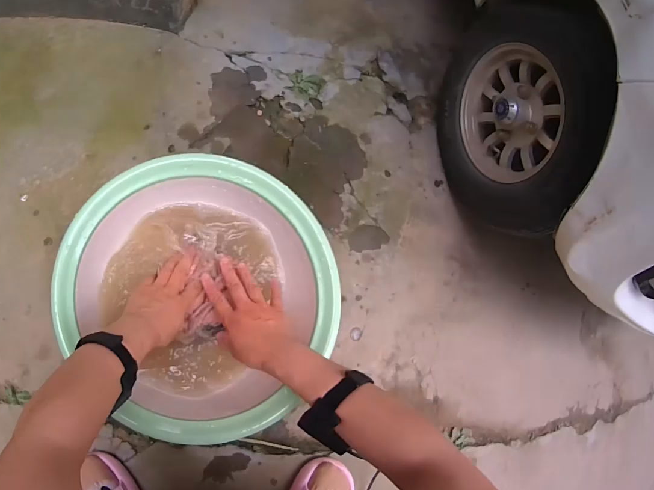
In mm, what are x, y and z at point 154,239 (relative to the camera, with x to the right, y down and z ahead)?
(-256, -9, 513)

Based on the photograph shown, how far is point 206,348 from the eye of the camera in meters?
0.51

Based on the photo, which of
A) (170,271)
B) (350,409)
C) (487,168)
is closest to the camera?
(350,409)

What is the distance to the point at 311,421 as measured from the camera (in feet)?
1.30

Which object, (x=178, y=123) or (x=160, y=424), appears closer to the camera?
(x=160, y=424)

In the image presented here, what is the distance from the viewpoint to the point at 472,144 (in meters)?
0.70

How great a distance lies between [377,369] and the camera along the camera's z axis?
0.63m

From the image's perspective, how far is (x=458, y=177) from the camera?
2.405 ft

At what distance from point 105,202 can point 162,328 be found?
6.98 inches

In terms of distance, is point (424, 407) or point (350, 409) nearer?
point (350, 409)

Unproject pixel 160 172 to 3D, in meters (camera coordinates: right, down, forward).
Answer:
(-0.217, -0.097, 0.450)

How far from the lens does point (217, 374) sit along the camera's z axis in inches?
20.10

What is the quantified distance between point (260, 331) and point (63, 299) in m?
0.25

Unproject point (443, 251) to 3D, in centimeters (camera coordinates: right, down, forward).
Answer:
(23.9, 1.2, 73.3)

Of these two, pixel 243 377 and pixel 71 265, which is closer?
pixel 71 265

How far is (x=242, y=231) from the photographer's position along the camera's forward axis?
1.783 feet

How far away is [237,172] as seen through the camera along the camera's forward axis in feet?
1.60

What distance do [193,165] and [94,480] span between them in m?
0.48

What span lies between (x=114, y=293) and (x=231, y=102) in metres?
0.40

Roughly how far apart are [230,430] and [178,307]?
0.590ft

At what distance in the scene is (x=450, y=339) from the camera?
0.69 metres

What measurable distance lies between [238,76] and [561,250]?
0.64 metres

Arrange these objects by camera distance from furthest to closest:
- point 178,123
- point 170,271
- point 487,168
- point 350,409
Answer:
point 487,168 → point 178,123 → point 170,271 → point 350,409
